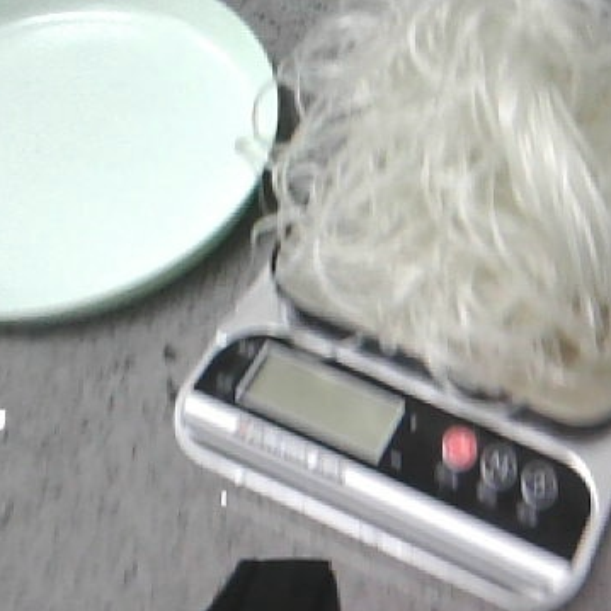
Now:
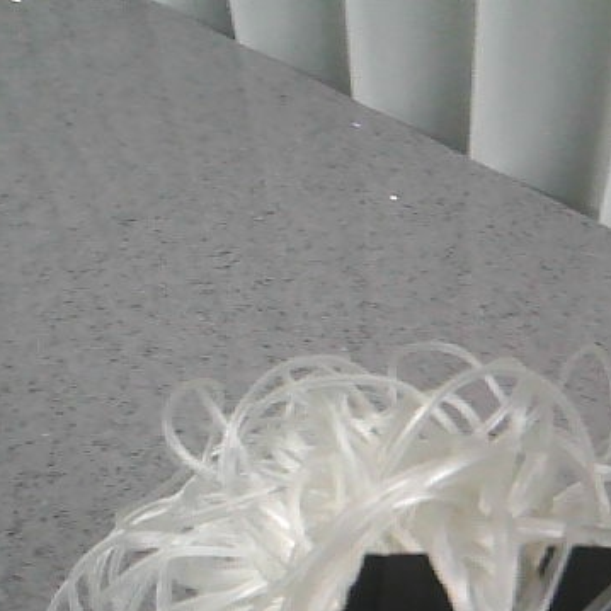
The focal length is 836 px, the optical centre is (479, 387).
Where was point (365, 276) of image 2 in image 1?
out of view
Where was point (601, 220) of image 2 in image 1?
out of view
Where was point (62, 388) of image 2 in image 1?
out of view
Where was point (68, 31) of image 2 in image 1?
out of view
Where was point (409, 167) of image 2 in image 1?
out of view
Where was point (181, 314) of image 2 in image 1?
out of view
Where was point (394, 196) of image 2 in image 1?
out of view
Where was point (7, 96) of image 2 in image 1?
out of view
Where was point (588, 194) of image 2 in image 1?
out of view
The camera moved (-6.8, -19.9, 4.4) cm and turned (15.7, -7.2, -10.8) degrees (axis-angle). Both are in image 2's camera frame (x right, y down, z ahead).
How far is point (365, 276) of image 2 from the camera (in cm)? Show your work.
Match in image 1: out of view, so can't triangulate
Estimated depth ≈ 58.3 cm
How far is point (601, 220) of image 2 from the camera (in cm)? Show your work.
Match in image 1: out of view, so can't triangulate
Estimated depth ≈ 64.2 cm
